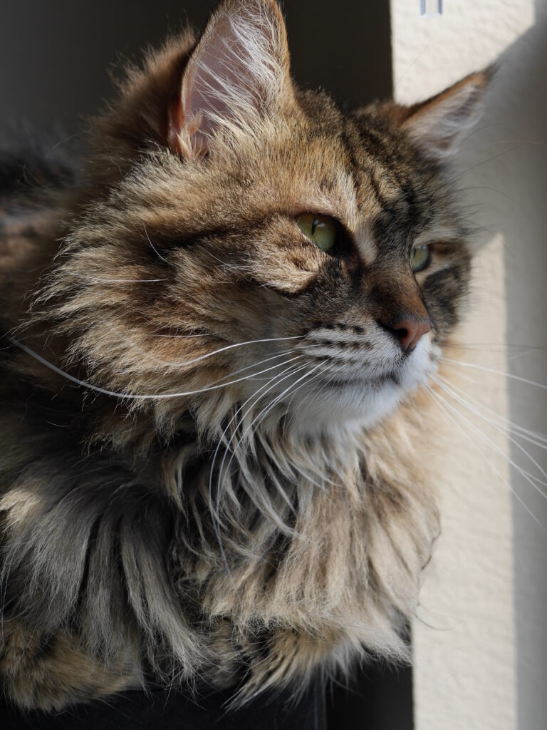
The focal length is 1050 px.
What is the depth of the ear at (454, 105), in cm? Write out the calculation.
Edge pixels: (493, 66), (428, 153)
Physical span ≈ 4.5 cm
Span in the image = √((493 - 428)² + (153 - 66)²) = 109 px
Distance from the camera = focal length · physical span / span in the image = 1050 · 4.5 / 109 = 43.3 cm
